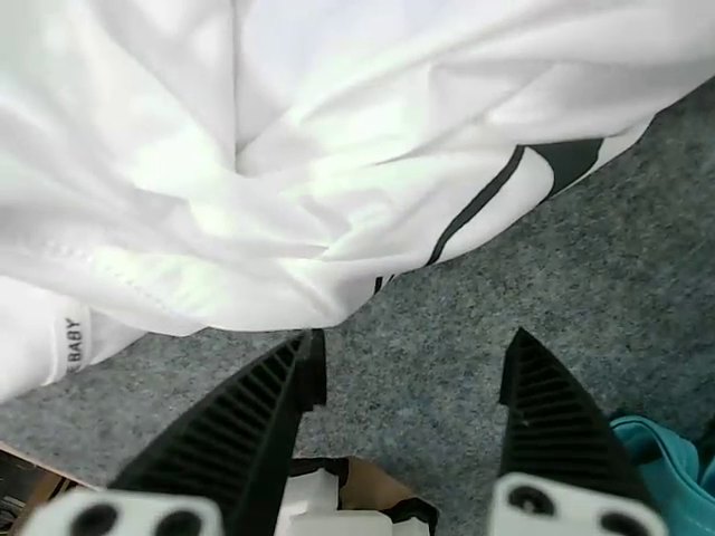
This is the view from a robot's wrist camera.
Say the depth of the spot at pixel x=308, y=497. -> roughly 20.8 centimeters
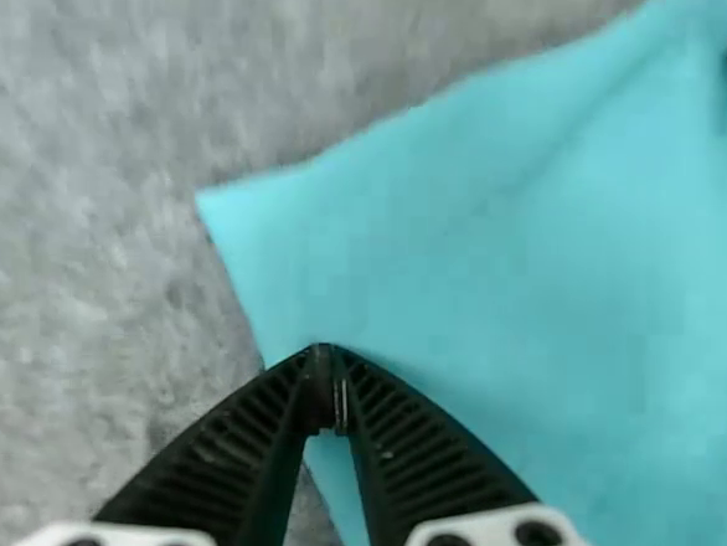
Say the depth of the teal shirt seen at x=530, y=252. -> roughly 14.5 centimeters
